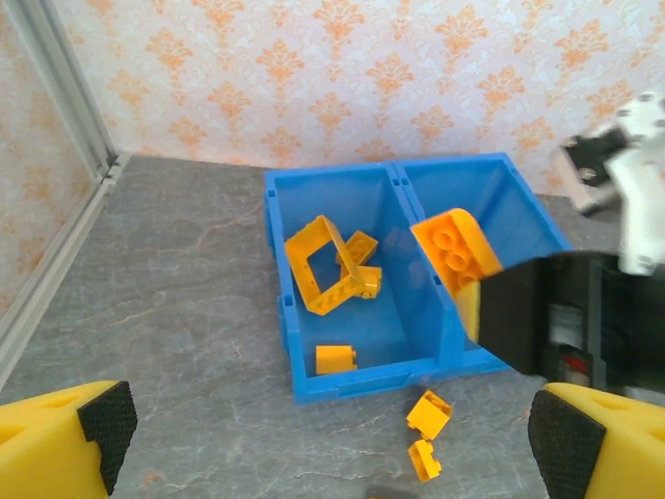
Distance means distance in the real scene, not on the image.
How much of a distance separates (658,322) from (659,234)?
0.125 feet

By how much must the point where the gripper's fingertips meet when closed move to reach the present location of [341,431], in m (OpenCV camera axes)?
(0.013, 0.145, 0.310)

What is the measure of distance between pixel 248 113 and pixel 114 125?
21.4 cm

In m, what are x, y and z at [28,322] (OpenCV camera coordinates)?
(-0.337, 0.081, 0.456)

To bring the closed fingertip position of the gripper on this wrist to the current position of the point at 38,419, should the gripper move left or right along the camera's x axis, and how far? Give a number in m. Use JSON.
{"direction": "left", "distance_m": 0.051}

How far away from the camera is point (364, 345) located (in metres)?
0.458

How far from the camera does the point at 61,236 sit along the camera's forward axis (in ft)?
1.868

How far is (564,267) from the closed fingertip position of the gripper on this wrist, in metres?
0.141

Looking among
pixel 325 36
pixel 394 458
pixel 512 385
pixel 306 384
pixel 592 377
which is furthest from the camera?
pixel 325 36

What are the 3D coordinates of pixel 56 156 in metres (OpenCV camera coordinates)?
(-0.380, -0.132, 0.568)

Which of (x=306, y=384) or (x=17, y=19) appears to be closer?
(x=306, y=384)

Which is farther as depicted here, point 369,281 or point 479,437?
point 369,281

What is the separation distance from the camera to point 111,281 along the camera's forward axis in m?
0.491

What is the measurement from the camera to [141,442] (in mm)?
385

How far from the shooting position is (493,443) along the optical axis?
1.334 ft

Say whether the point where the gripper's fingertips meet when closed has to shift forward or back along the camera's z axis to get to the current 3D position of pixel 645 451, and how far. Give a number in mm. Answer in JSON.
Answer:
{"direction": "back", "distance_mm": 31}

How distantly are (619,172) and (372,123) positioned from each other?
0.428m

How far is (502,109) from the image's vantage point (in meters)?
0.545

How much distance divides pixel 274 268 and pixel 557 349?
0.379m

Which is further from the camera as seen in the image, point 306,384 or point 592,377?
point 306,384

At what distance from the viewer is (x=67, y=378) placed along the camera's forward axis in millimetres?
417

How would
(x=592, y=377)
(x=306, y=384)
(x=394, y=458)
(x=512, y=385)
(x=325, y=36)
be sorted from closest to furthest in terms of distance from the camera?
(x=592, y=377), (x=306, y=384), (x=394, y=458), (x=512, y=385), (x=325, y=36)

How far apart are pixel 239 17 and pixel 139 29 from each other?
0.429ft

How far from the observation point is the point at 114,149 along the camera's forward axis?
2.122 feet

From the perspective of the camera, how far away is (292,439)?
1.302ft

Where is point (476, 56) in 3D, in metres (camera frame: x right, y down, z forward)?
(0.182, -0.236, 0.495)

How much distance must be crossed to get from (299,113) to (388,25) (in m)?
0.165
